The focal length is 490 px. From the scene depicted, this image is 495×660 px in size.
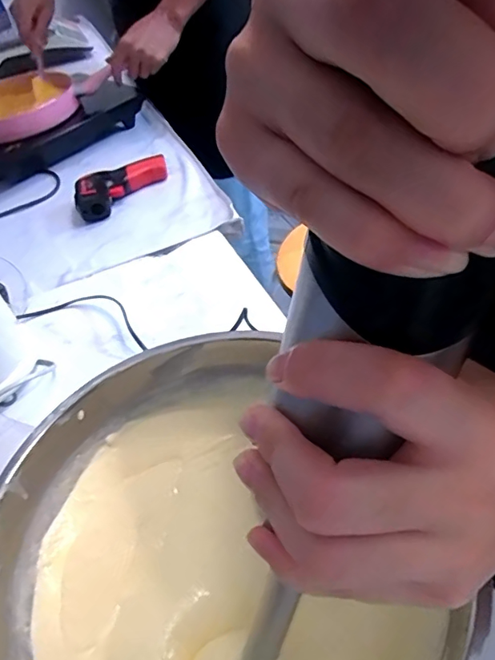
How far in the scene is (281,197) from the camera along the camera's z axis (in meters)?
0.124

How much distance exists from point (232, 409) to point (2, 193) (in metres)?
0.740

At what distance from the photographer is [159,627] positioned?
12.39 inches

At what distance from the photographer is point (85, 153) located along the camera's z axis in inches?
39.36

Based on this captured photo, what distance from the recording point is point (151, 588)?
1.098 ft

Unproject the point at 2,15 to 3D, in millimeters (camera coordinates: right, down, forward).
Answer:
(-917, -1174, 1840)

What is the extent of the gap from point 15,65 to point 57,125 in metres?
0.803

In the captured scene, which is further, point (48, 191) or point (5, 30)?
point (5, 30)

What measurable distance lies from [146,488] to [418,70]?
362 millimetres

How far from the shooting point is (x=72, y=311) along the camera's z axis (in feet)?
2.125

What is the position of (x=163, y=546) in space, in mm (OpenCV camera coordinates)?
(-61, 157, 356)

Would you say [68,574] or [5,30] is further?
[5,30]

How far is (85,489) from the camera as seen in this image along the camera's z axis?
387mm

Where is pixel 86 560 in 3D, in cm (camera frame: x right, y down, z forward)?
(-11.4, 16.2, 34.7)

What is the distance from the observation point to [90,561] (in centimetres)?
34.7

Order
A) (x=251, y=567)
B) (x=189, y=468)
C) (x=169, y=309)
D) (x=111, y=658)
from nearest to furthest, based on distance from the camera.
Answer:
(x=111, y=658) < (x=251, y=567) < (x=189, y=468) < (x=169, y=309)

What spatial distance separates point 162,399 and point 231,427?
0.216 feet

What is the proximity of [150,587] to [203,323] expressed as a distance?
343mm

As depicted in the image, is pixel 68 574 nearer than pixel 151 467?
Yes

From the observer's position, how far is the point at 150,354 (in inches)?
16.10

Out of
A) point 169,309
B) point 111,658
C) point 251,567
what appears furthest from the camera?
point 169,309

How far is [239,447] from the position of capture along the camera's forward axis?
0.402 metres

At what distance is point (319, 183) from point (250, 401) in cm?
32.6
